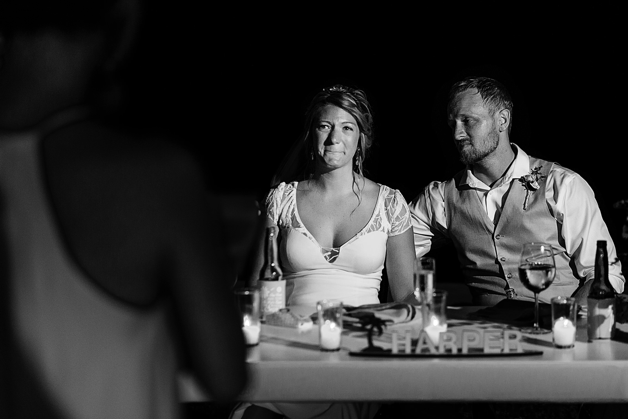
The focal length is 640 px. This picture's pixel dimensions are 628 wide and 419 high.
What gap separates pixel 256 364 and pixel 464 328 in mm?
608

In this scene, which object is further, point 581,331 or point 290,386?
point 581,331

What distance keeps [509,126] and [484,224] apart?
0.55 meters

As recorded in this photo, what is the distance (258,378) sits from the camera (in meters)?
1.37

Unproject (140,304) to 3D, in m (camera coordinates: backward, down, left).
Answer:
(-0.69, 0.10, 0.19)

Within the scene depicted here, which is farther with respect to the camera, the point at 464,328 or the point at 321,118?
the point at 321,118

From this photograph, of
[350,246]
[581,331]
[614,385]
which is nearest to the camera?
[614,385]

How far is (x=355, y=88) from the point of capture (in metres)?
2.80

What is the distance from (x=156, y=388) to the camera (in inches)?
28.7

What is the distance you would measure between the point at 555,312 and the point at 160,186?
1184 mm

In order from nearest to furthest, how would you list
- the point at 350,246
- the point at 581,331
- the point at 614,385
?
1. the point at 614,385
2. the point at 581,331
3. the point at 350,246

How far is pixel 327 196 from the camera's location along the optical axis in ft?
9.09

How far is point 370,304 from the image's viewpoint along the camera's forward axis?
6.40 feet

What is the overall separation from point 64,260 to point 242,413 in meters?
1.46

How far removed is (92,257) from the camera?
676 mm

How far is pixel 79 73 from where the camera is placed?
2.30ft

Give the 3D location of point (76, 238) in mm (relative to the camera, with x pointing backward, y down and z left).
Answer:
(-679, 31, 250)

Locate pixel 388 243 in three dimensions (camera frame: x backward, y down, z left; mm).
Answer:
(-2697, 141, -313)

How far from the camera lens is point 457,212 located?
2.94m

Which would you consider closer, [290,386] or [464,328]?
[290,386]

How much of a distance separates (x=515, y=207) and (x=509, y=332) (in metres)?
1.29

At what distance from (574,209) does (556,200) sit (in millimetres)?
80

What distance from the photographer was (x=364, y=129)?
2.76 m
